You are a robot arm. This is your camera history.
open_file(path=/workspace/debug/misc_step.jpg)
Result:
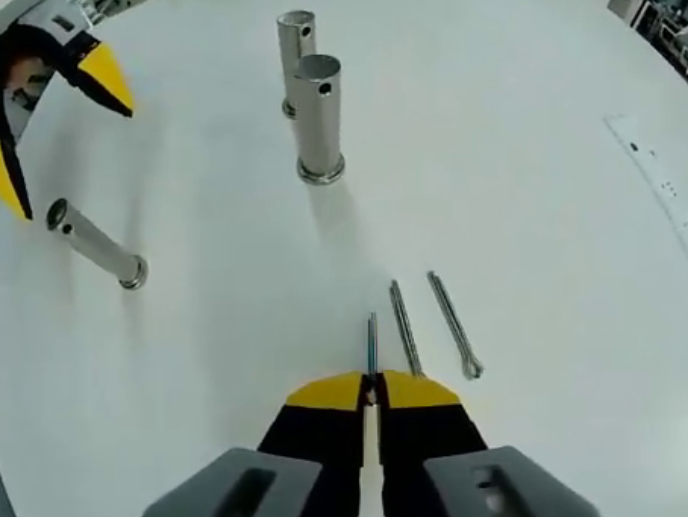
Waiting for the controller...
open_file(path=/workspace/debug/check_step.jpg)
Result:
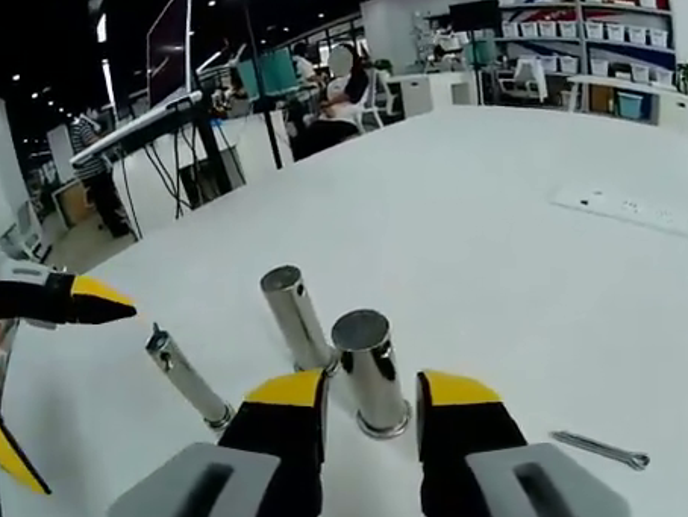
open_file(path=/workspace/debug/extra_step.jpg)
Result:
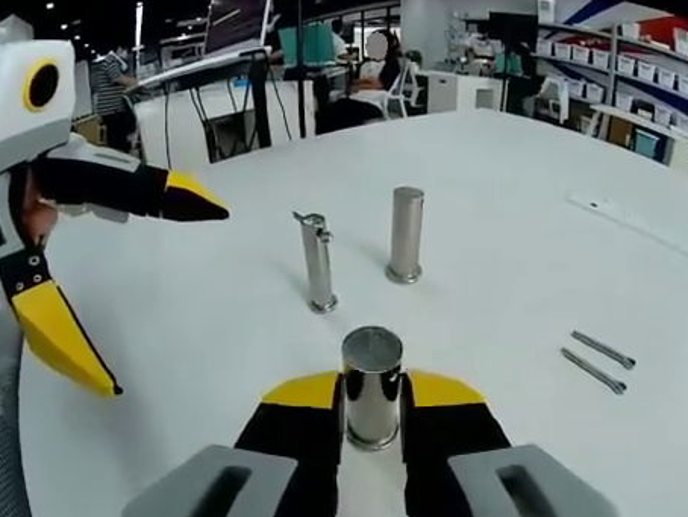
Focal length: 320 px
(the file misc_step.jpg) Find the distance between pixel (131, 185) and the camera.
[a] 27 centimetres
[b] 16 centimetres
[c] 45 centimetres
[b]
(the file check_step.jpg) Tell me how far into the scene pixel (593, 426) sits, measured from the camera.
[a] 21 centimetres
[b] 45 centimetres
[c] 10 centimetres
[c]
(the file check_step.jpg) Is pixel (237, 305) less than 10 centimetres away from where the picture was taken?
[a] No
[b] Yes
[a]
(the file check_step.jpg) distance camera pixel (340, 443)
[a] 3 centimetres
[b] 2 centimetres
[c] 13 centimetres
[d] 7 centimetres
[c]
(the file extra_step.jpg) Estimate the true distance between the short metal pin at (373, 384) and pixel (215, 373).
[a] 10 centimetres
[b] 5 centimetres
[a]
